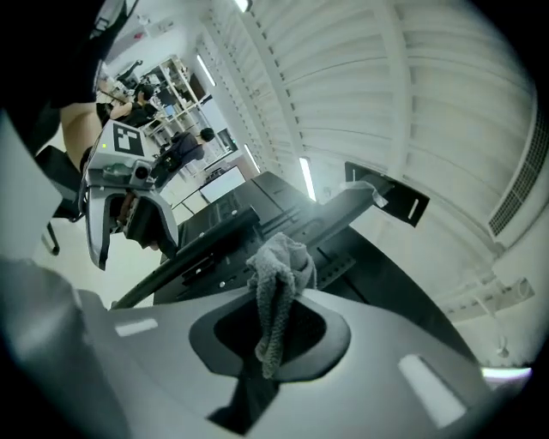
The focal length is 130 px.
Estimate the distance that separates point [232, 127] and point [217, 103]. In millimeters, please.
approx. 1018 millimeters
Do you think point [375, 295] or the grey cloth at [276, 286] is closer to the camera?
the grey cloth at [276, 286]
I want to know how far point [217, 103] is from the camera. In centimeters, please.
approx. 332.3 centimeters
